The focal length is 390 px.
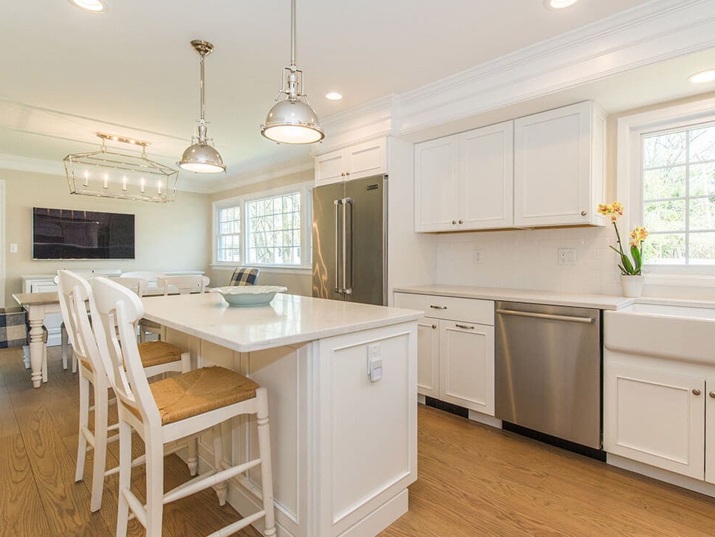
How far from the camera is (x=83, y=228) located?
17.6 feet

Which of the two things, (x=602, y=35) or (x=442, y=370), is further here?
(x=442, y=370)

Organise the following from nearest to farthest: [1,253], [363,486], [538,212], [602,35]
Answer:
[363,486] < [602,35] < [538,212] < [1,253]

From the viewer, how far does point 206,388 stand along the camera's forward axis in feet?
4.79

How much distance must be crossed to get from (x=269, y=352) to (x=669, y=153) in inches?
112

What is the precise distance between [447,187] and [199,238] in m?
4.88

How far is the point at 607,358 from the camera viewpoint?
212 centimetres

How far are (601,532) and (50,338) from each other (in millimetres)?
6197

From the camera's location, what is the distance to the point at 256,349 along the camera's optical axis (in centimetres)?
114

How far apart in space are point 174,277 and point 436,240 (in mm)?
2528

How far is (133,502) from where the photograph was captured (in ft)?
4.48

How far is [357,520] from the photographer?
1546 millimetres

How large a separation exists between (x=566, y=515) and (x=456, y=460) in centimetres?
61

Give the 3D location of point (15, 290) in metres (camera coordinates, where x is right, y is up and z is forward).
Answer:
(-4.37, -0.28, 4.96)

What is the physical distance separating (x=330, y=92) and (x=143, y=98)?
5.09 ft

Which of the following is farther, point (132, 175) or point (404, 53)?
point (132, 175)

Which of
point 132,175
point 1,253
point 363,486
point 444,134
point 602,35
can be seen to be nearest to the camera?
point 363,486

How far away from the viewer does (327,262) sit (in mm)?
3624

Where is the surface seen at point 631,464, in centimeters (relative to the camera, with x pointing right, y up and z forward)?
(150, -107, 211)

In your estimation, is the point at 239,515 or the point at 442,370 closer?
the point at 239,515

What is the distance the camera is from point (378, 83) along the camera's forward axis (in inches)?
113

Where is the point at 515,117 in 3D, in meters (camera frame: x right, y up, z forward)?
(1.12, 1.07, 2.71)

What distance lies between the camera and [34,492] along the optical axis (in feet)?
6.28
